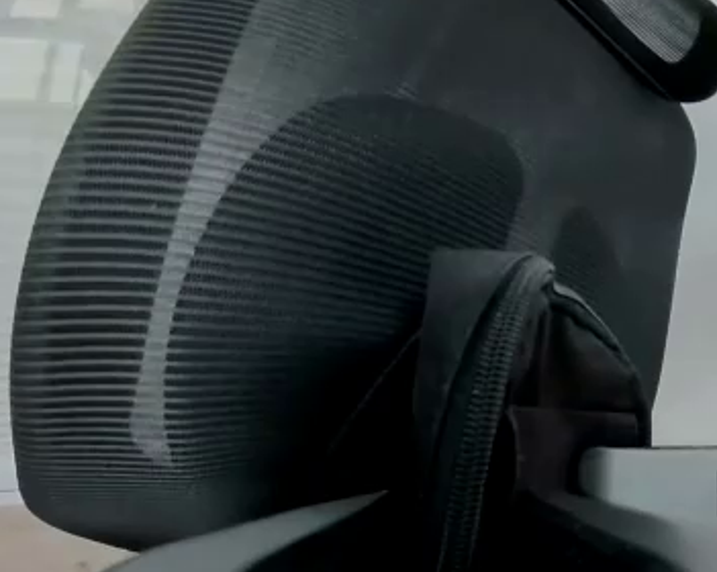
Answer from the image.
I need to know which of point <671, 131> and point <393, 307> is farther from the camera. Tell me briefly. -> Point <671, 131>, by depth.
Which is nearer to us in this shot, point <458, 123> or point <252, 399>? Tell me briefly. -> point <252, 399>
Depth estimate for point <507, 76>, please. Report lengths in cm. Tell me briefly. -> 16.7 centimeters from the camera.
